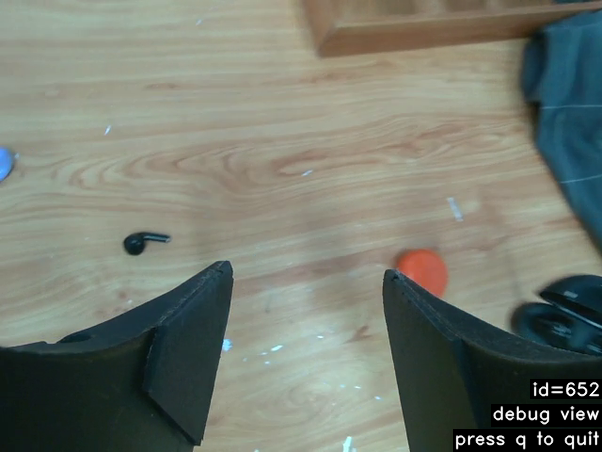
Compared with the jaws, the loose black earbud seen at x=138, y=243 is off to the left.
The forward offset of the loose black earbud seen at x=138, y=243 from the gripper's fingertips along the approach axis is 3.2 inches.
